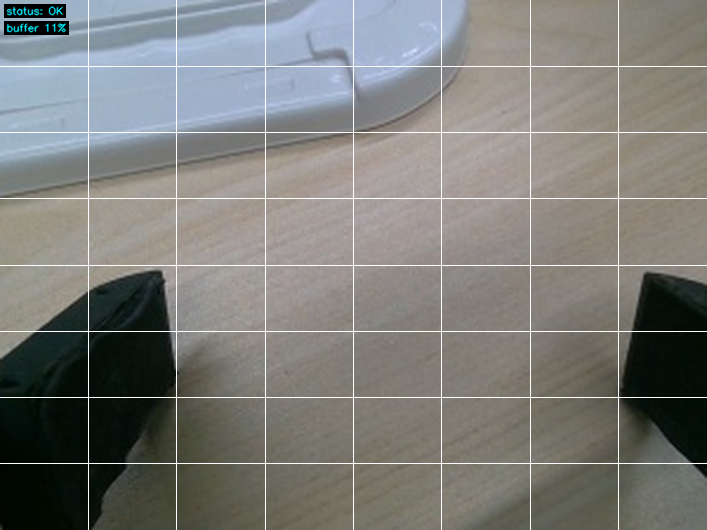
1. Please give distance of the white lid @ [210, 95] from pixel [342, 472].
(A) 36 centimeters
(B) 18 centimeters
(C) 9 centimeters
C
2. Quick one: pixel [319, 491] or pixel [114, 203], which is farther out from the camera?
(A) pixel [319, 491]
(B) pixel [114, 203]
B
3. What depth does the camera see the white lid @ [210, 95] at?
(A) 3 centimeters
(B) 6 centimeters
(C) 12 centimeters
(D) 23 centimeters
C
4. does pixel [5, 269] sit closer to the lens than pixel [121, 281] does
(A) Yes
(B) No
B
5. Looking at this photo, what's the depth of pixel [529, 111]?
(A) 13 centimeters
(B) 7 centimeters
A
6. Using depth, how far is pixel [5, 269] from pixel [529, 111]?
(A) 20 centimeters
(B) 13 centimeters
B
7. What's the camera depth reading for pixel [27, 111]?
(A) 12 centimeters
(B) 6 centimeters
A
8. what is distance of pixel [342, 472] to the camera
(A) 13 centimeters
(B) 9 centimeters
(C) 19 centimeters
B
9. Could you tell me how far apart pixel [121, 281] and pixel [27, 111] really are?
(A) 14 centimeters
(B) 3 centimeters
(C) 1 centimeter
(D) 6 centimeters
D
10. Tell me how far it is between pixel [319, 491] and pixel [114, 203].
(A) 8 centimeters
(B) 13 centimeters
A
